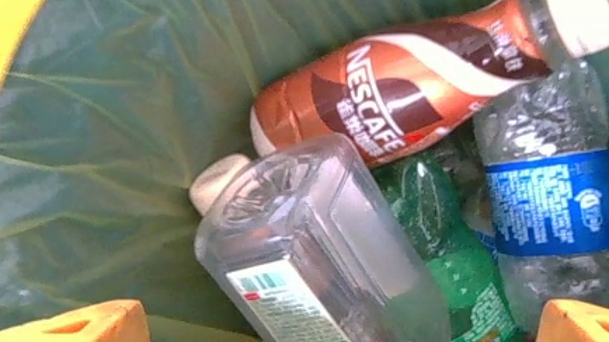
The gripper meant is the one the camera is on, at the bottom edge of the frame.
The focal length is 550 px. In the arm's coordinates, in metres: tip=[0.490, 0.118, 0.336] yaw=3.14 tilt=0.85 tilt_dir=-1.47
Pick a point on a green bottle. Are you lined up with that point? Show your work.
Green bottle: at (469, 314)
Where the gripper would land if it went straight down: (382, 337)
Error right in the image ≈ 0.036 m
Error up in the image ≈ 0.010 m
Image right, in the arm's axes = (cos(yaw), sin(yaw)) = (cos(3.14), sin(3.14)) = (-1.000, 0.002)
Image up, in the arm's axes = (-sin(yaw), cos(yaw)) = (-0.002, -1.000)
Move = error right × image right + error up × image up = 0.036 × (-1.000, 0.002) + 0.010 × (-0.002, -1.000) = (-0.036, -0.010) m
Goal = tip + move = (0.490, 0.118) + (-0.036, -0.010) = (0.454, 0.108) m
Distance to move = √((-0.036)² + (-0.010)²) = 0.037 m
Lined up (within 0.02 m)? 0.037 ≥ 0.02, so no
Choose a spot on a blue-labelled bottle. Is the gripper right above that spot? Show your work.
Blue-labelled bottle: at (553, 201)
Where the gripper would land if it went straight down: (382, 337)
Error right in the image ≈ 0.072 m
Error up in the image ≈ 0.053 m
Image right, in the arm's axes = (cos(yaw), sin(yaw)) = (cos(3.14), sin(3.14)) = (-1.000, 0.002)
Image up, in the arm's axes = (-sin(yaw), cos(yaw)) = (-0.002, -1.000)
Move = error right × image right + error up × image up = 0.072 × (-1.000, 0.002) + 0.053 × (-0.002, -1.000) = (-0.072, -0.053) m
Goal = tip + move = (0.490, 0.118) + (-0.072, -0.053) = (0.418, 0.065) m
Distance to move = √((-0.072)² + (-0.053)²) = 0.089 m
Lined up (within 0.02 m)? 0.089 ≥ 0.02, so no
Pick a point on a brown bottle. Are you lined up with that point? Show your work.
Brown bottle: at (413, 89)
Where the gripper would land if it went straight down: (382, 337)
Error right in the image ≈ 0.016 m
Error up in the image ≈ 0.093 m
Image right, in the arm's axes = (cos(yaw), sin(yaw)) = (cos(3.14), sin(3.14)) = (-1.000, 0.002)
Image up, in the arm's axes = (-sin(yaw), cos(yaw)) = (-0.002, -1.000)
Move = error right × image right + error up × image up = 0.016 × (-1.000, 0.002) + 0.093 × (-0.002, -1.000) = (-0.016, -0.093) m
Goal = tip + move = (0.490, 0.118) + (-0.016, -0.093) = (0.474, 0.025) m
Distance to move = √((-0.016)² + (-0.093)²) = 0.094 m
Lined up (within 0.02 m)? 0.094 ≥ 0.02, so no
